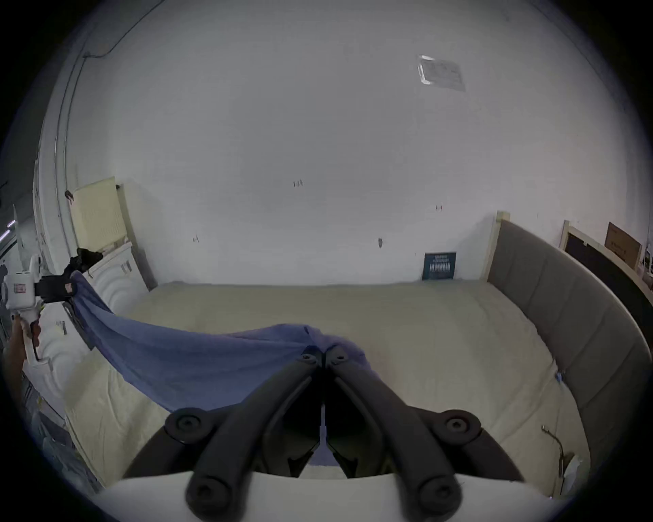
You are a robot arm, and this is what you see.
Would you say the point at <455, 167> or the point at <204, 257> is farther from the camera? point at <204, 257>
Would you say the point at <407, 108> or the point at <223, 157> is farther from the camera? point at <223, 157>
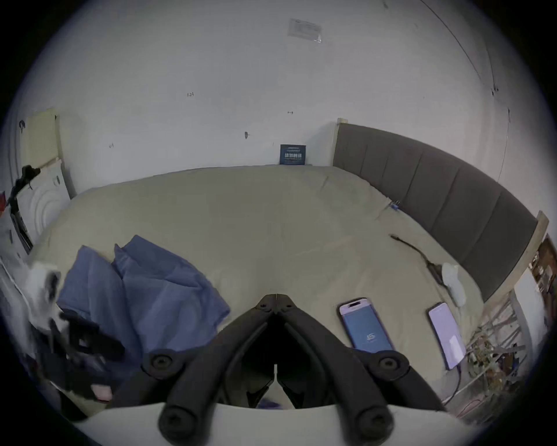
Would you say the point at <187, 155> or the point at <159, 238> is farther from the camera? point at <187, 155>
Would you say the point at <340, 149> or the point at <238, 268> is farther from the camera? point at <340, 149>
